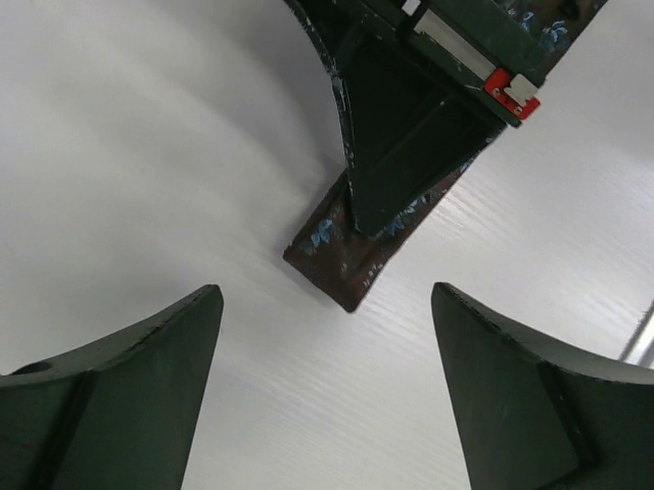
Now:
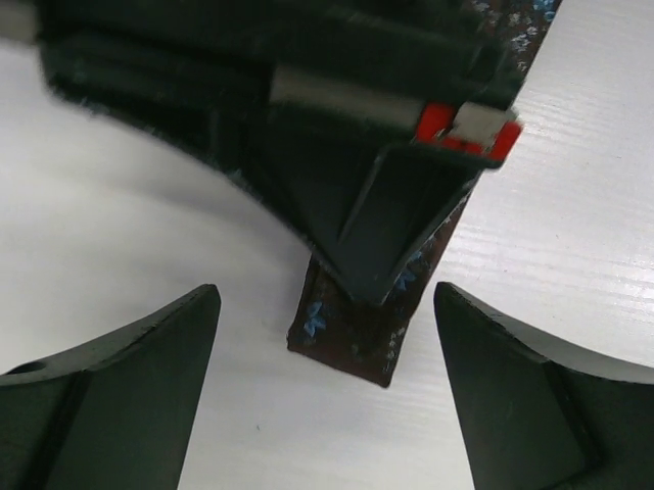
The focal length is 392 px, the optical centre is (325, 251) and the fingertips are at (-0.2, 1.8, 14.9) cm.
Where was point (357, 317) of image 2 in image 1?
[353, 243]
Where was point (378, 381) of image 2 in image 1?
[346, 305]
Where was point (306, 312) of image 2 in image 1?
[317, 225]
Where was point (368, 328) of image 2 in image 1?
[358, 254]
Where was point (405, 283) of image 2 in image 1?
[395, 229]
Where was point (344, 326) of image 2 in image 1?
[342, 246]
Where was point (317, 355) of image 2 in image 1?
[308, 266]
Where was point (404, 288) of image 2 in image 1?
[392, 233]
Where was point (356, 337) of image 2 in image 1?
[347, 258]
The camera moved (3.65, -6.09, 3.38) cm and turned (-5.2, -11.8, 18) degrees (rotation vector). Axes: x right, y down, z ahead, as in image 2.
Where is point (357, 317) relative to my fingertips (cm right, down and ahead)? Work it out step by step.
Same point in image 1: (353, 243)
Lens distortion: small
Without the rotation = (353, 243) rotated by (5.2, 11.8, -18) degrees = (426, 185)
Shift in y = 185 - 317 = -132 px
Pixels from centre = 185 - 251 = -66 px
Depth = (focal length · move down - pixels from centre · move ahead) / shift = (392 · (-6.09) - (-66) · 3.38) / (-132) = (-2387.28 - (-223.08)) / (-132) = -2164.2 / (-132) = 16.4 cm
Right of the camera = (x - centre x) · depth / focal length = (357 - 325) · 16.4 / 392 = 1.3 cm
Down from the camera = (y - centre y) · depth / focal length = (317 - 251) · 16.4 / 392 = 2.8 cm
From the fingertips = (right, down, depth) - fingertips = (1.3, 2.8, 16.4) - (-0.2, 1.8, 14.9) = (1.5, 1.0, 1.5) cm
Between the fingers? maybe
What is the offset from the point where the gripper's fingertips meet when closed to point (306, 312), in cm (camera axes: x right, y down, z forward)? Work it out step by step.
Same point in image 1: (317, 225)
Lens distortion: small
Without the rotation = (317, 225) rotated by (5.2, 11.8, -18) degrees = (384, 180)
Shift in y = 180 - 312 = -132 px
Pixels from centre = 180 - 251 = -71 px
Depth = (focal length · move down - pixels from centre · move ahead) / shift = (392 · (-6.09) - (-71) · 3.38) / (-132) = (-2387.28 - (-239.98)) / (-132) = -2147.3 / (-132) = 16.3 cm
Right of the camera = (x - centre x) · depth / focal length = (306 - 325) · 16.3 / 392 = -0.8 cm
Down from the camera = (y - centre y) · depth / focal length = (312 - 251) · 16.3 / 392 = 2.5 cm
From the fingertips = (right, down, depth) - fingertips = (-0.8, 2.5, 16.3) - (-0.2, 1.8, 14.9) = (-0.6, 0.7, 1.4) cm
Between the fingers? maybe
